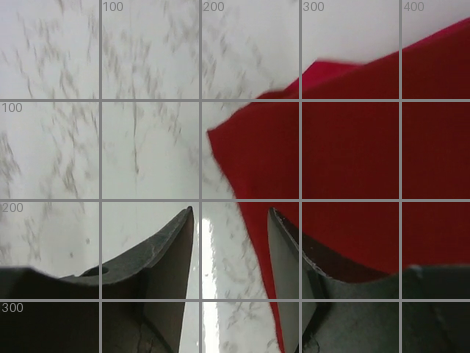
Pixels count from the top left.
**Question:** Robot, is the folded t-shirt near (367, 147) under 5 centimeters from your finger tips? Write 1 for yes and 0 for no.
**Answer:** 0

